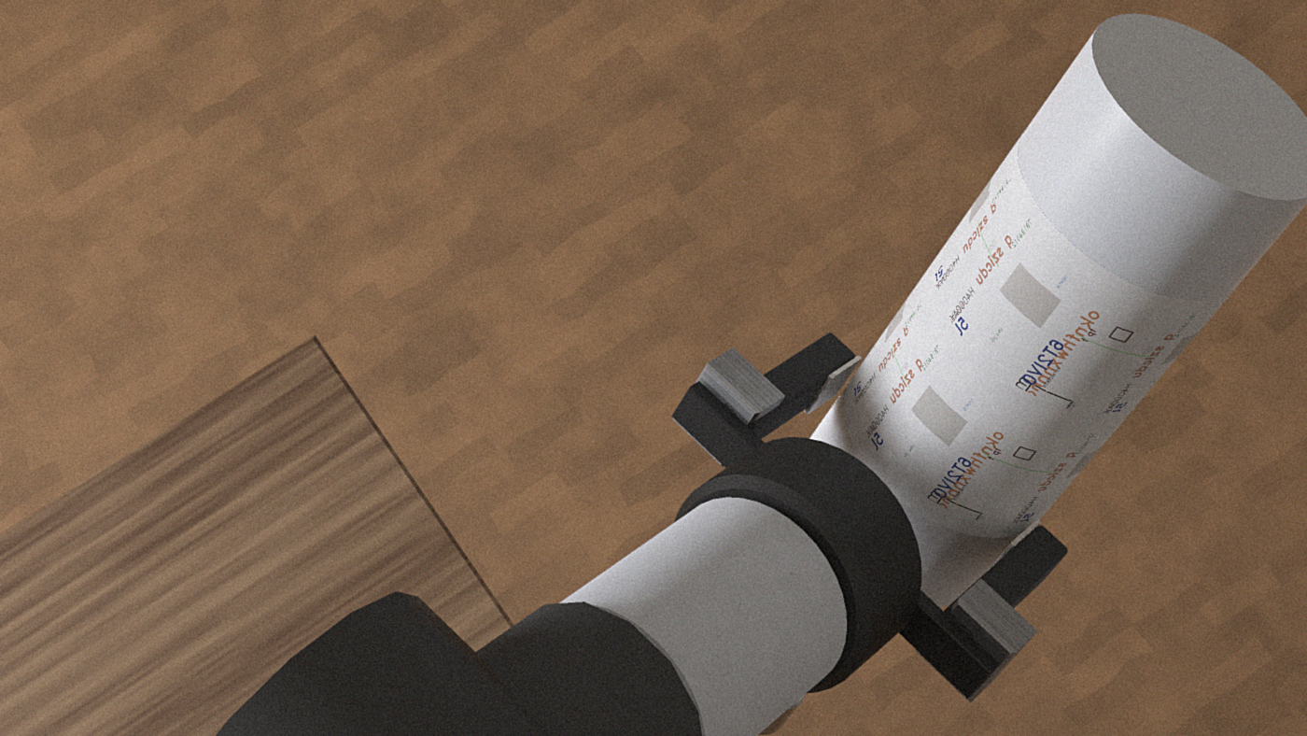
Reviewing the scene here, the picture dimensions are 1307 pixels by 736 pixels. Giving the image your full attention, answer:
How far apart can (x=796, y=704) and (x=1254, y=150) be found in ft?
0.932

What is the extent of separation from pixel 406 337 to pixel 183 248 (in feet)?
0.781

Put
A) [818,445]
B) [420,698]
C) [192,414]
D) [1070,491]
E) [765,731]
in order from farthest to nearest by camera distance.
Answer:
[1070,491] > [192,414] > [765,731] > [818,445] > [420,698]

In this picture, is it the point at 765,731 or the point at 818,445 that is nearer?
the point at 818,445

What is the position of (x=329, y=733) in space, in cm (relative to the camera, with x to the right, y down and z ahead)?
(-7.2, 8.1, 45.2)

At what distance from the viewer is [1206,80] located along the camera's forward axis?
580 millimetres

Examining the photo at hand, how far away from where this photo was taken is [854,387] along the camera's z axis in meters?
0.655

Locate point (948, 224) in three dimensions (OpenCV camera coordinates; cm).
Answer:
(28.5, -13.9, 197.8)

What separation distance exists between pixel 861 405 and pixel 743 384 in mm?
44

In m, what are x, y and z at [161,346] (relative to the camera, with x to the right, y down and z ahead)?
(-0.467, -0.021, 1.941)

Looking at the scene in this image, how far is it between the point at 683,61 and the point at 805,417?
39.1cm

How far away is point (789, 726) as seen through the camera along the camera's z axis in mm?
1813

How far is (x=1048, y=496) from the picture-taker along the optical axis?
2.094 feet

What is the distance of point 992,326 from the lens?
1.953ft

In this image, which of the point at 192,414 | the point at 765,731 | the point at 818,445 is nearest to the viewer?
the point at 818,445

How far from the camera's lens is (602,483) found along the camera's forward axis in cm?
189.1

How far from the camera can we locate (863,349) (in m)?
1.934

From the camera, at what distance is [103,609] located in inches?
35.86

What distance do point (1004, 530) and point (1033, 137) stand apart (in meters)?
0.131

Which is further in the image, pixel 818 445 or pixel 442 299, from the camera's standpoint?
pixel 442 299

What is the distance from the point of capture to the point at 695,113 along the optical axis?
6.632 feet

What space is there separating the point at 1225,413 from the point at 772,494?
56.18 inches

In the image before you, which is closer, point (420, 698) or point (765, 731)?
point (420, 698)
